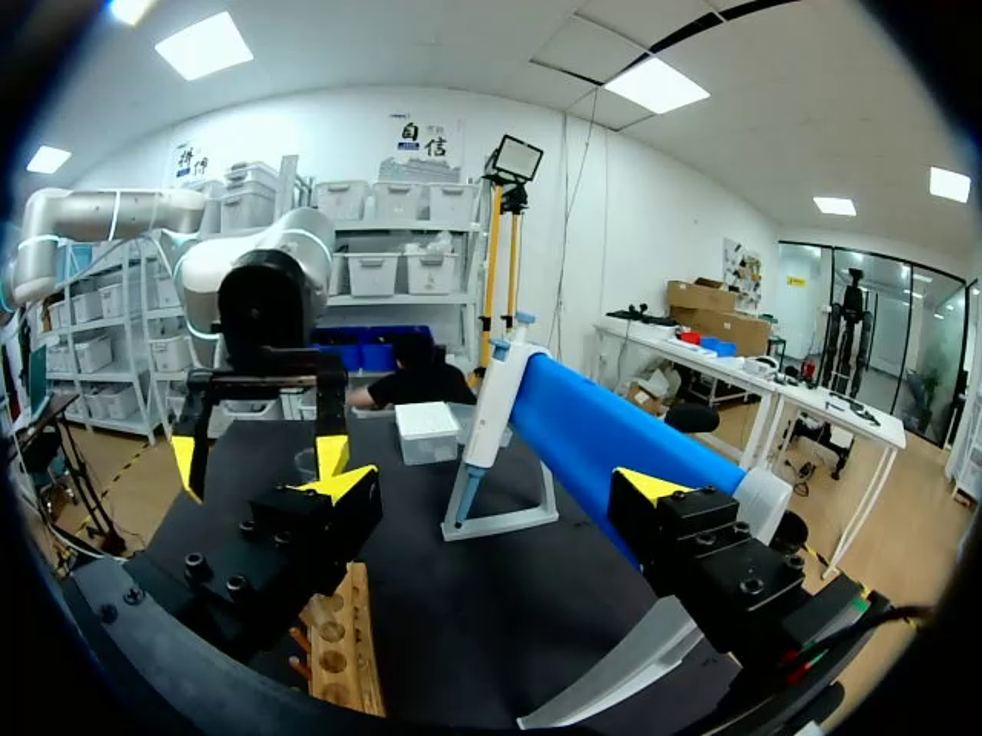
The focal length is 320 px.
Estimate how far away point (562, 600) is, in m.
0.29
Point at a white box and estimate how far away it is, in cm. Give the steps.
Position in the image: (427, 425)
Endpoints: (399, 436), (457, 430)
Size in pixels = √((457 - 399)² + (436 - 430)²) = 58 px
Actual size ≈ 10.2 cm
Distance from the camera = focal length · actual size / size in pixels = 320 · 10.2 / 58 = 56.3 cm
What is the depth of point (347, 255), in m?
1.49
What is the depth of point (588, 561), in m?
0.34
